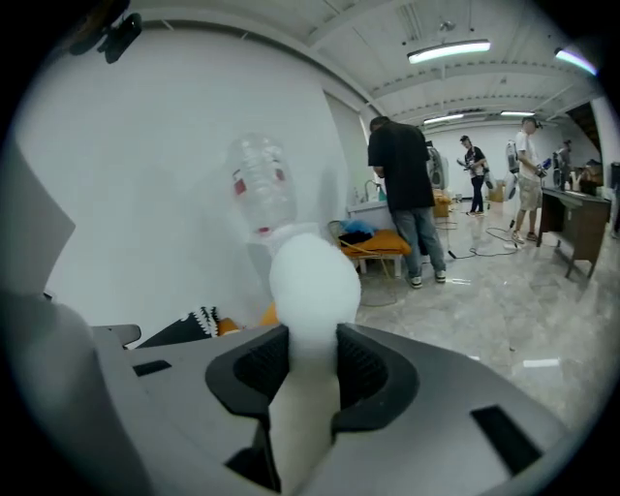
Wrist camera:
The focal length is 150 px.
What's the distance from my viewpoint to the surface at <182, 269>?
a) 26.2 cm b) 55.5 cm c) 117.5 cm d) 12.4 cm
b)
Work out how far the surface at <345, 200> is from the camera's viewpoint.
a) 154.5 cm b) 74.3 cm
a)
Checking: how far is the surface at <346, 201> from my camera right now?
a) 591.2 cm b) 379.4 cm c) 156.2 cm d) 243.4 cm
c)
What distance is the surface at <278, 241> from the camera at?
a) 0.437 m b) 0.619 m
b)
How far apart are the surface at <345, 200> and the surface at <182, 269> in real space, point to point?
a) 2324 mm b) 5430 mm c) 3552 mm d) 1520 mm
d)
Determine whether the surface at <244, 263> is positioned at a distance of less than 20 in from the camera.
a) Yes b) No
b)
